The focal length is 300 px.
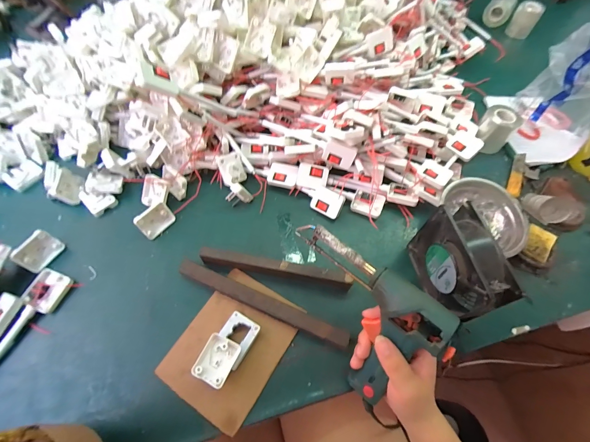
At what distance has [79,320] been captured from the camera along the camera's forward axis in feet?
1.233

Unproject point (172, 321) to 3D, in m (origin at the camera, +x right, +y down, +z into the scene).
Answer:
(-0.155, 0.127, 0.378)

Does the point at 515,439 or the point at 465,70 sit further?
the point at 515,439

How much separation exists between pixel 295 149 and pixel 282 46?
7.49 inches

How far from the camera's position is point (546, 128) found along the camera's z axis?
0.593m

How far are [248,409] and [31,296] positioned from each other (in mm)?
298

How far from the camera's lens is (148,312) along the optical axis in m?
0.382

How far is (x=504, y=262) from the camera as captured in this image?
12.34 inches

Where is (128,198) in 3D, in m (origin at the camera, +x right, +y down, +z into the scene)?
(-0.259, -0.035, 0.464)

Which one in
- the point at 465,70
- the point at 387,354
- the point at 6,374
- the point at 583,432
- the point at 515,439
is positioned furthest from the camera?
the point at 515,439

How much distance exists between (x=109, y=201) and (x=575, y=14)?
1458mm

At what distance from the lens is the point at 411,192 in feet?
1.566

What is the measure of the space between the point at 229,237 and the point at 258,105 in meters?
0.247

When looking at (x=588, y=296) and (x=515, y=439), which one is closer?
(x=588, y=296)

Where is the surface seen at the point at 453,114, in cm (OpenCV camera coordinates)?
(29.7, -20.0, 56.0)

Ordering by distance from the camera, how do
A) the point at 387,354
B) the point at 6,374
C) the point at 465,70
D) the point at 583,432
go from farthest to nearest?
the point at 583,432
the point at 465,70
the point at 6,374
the point at 387,354

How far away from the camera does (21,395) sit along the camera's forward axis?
0.332 m

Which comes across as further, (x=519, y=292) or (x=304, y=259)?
(x=304, y=259)

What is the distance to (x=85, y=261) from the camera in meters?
0.412

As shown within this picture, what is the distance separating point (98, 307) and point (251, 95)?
0.379 meters

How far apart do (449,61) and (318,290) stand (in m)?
0.638

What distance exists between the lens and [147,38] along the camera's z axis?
1.516 feet

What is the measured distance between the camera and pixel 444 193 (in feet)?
1.489
